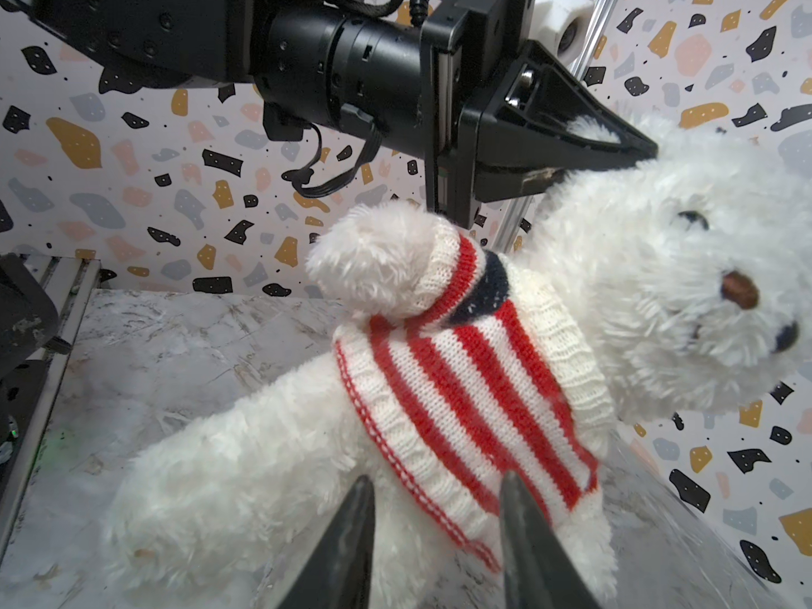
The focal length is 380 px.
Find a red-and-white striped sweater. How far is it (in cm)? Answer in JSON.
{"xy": [473, 385], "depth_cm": 14.3}
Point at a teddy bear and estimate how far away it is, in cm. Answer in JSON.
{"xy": [660, 301], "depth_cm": 12.8}
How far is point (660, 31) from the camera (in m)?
0.66
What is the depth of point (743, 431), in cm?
53.3
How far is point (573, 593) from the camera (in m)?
0.06
